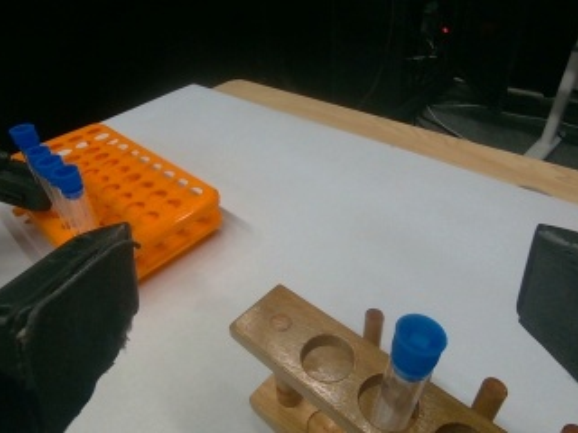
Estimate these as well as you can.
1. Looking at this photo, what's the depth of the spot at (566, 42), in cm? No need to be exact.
Maybe 176cm.
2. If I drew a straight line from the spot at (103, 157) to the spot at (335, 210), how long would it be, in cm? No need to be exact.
Somewhere around 25cm.
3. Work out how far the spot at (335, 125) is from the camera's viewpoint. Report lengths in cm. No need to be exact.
Close to 56cm.
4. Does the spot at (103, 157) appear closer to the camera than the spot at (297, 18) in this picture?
yes
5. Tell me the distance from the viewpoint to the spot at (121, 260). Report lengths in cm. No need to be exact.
That's 8cm.
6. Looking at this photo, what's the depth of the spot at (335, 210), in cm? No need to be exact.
Somewhere near 38cm.
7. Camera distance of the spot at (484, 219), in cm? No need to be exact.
About 35cm.
